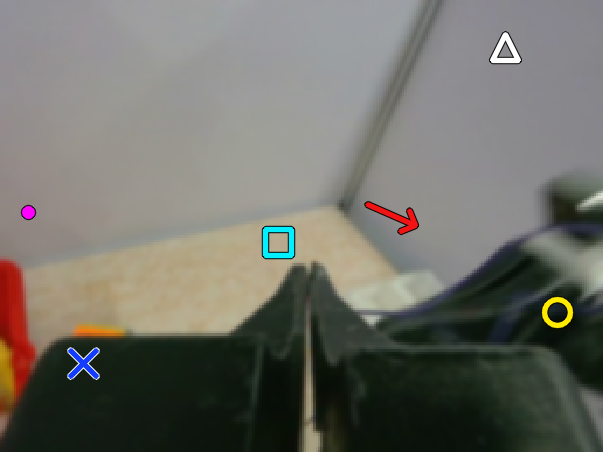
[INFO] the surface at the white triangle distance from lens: 731 millimetres
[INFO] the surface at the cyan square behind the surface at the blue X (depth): 918 millimetres
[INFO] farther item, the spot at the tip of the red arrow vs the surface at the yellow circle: the spot at the tip of the red arrow
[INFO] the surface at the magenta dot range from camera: 648 millimetres
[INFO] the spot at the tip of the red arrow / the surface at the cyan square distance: 372 millimetres
